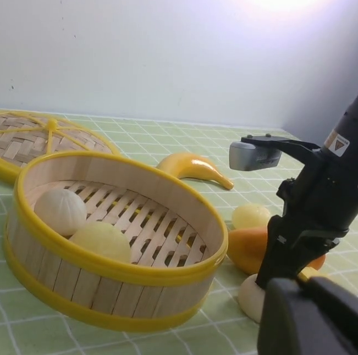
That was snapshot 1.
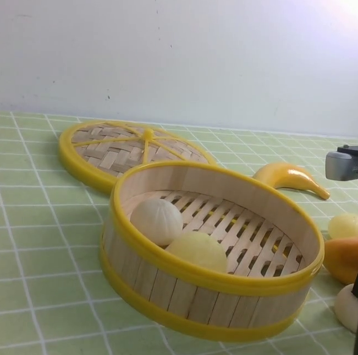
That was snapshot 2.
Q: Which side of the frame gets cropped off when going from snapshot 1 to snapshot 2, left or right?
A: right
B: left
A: A
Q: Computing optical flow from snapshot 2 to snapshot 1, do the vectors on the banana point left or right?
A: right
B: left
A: B
